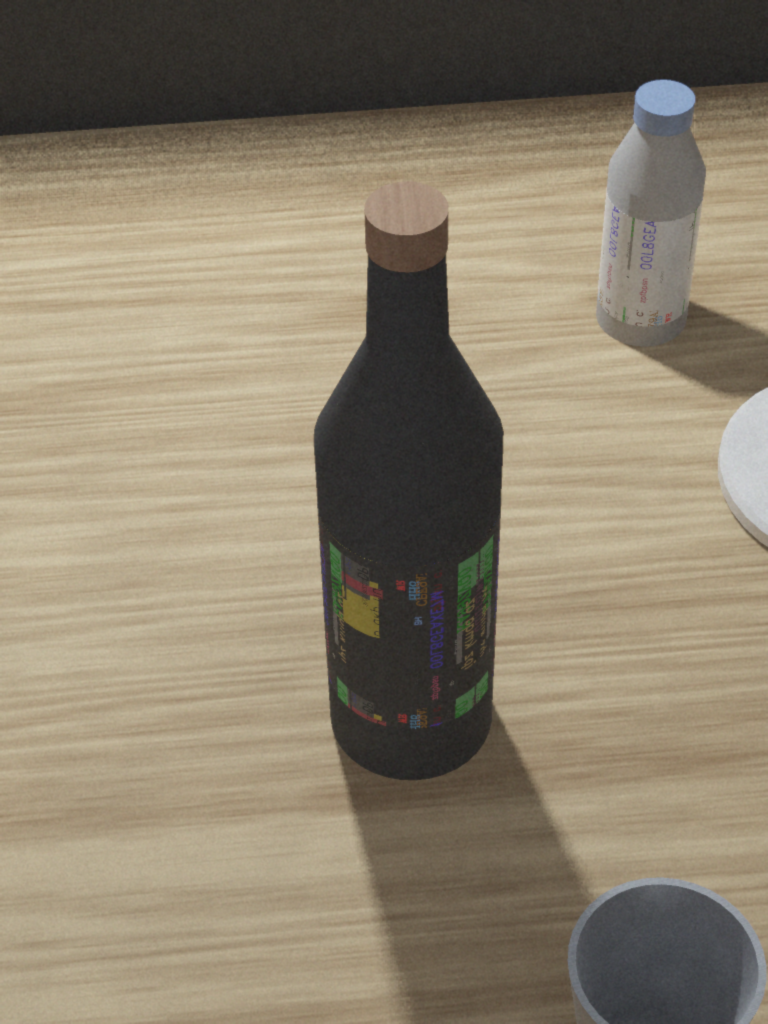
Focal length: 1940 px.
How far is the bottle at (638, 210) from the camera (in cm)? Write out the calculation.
Physical span: about 4.9 cm
Opposite edges: (605, 207), (699, 218)
Span in the image = sqrt((699 - 605)^2 + (218 - 207)^2) = 95 px
Distance = focal length * physical span / span in the image = 1940 * 4.9 / 95 = 100.1 cm
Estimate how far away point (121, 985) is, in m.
0.820
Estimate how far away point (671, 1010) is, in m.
0.798
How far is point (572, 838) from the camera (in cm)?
86.5
